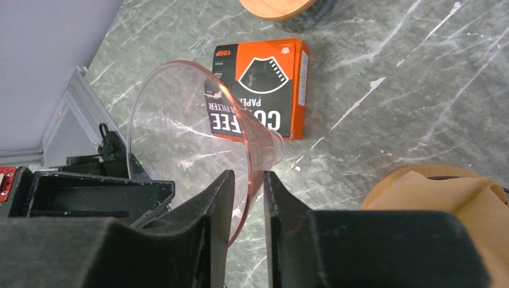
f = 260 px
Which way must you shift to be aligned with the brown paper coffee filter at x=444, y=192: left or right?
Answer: right
